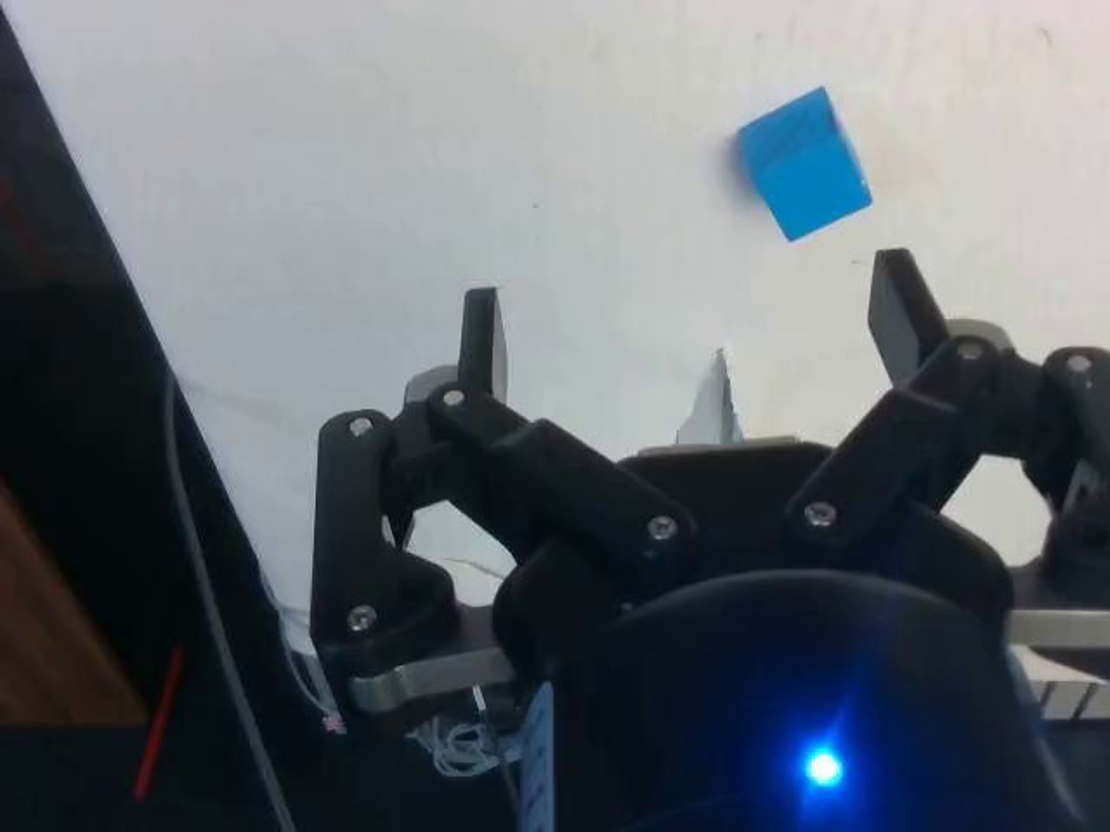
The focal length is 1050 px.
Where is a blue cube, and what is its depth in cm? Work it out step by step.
Position in the image: (800, 156)
Endpoints: (777, 110), (829, 223)
Apparent size = √((829 - 777)² + (223 - 110)²) = 124 px
Actual size ≈ 6.7 cm
Distance = focal length × actual size / apparent size = 1050 × 6.7 / 124 = 56.7 cm
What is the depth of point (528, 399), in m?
0.736
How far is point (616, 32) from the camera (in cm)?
54.5
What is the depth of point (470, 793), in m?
1.125
